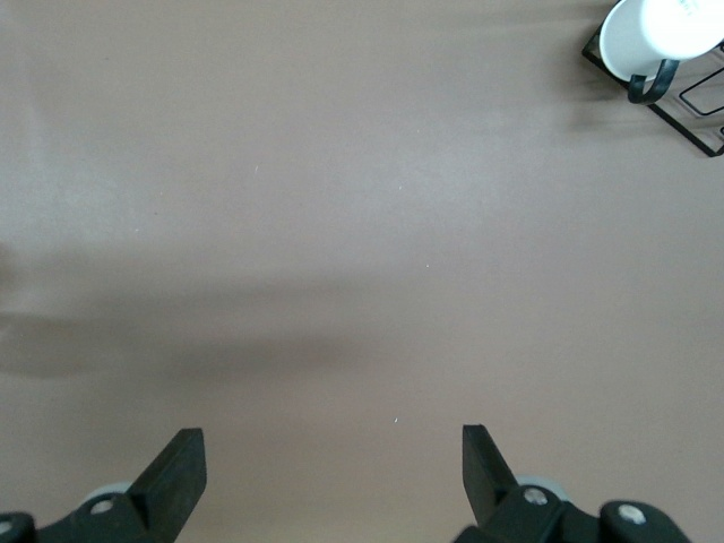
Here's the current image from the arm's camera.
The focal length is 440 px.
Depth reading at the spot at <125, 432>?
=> 639 mm
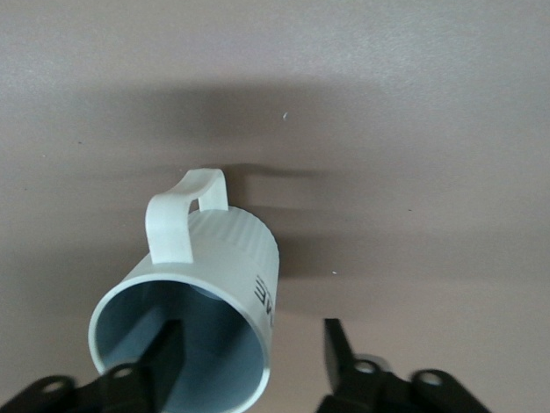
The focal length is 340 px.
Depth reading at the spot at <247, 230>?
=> 209 mm
